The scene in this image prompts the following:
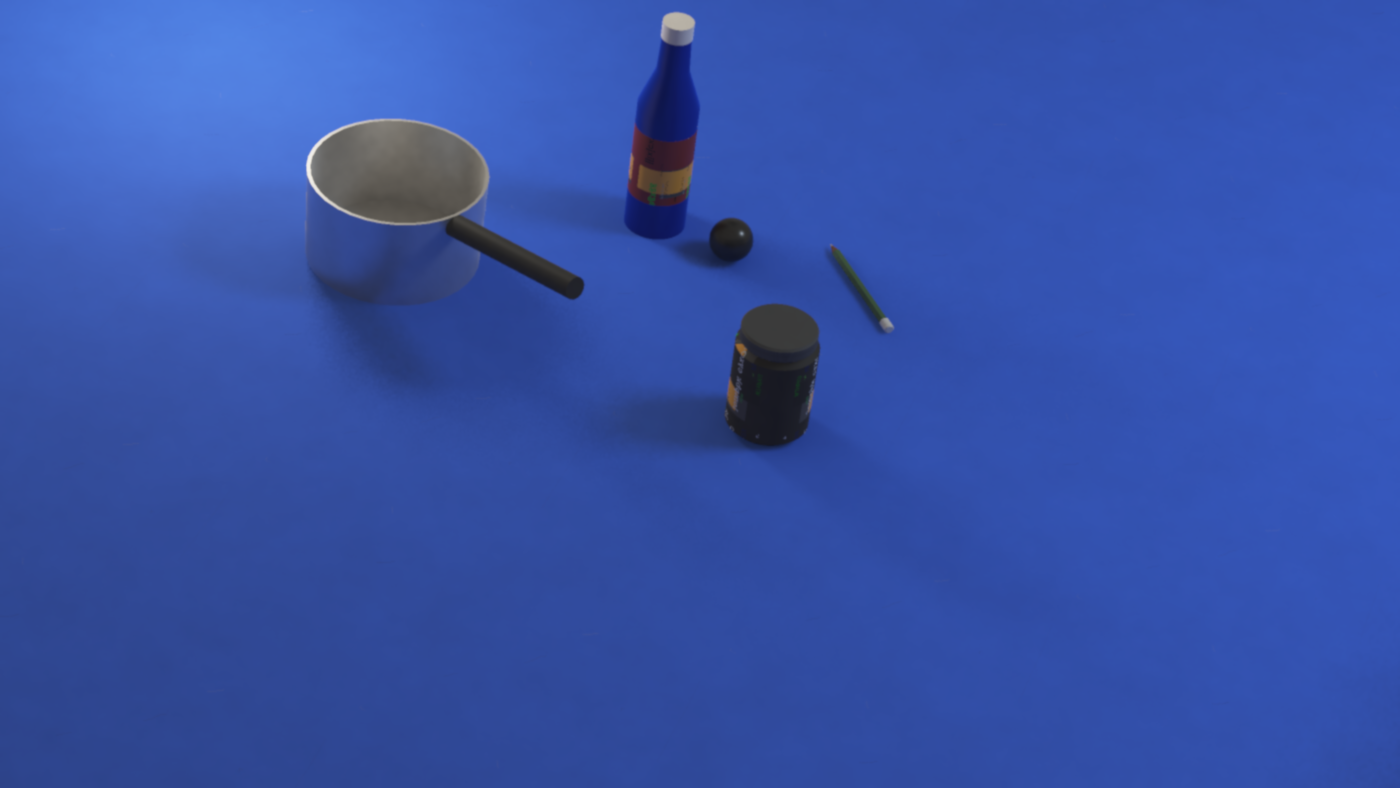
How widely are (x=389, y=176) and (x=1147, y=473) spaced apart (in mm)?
780

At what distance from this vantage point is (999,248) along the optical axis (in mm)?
3700

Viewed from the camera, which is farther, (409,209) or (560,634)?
(409,209)

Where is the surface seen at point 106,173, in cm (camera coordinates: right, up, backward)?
(-57.0, 21.2, -364.0)

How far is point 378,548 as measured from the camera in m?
3.258

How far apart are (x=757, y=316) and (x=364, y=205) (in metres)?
0.463

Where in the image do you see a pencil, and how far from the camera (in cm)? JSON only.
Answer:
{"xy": [862, 290], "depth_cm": 360.8}

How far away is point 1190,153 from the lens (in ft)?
12.680

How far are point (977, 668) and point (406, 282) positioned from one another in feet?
2.215

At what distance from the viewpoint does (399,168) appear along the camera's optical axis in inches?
142.81

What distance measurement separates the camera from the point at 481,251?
11.345ft

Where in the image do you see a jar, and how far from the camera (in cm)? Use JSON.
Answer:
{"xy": [773, 375], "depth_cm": 336.6}

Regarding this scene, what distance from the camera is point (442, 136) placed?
11.794ft

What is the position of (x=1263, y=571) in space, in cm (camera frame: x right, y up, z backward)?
(50.0, -15.7, -335.9)

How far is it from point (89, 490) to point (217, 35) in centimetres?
72.4

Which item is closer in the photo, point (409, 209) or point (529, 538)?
point (529, 538)

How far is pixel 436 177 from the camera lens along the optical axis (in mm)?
3624

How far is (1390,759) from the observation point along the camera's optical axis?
3.185 m
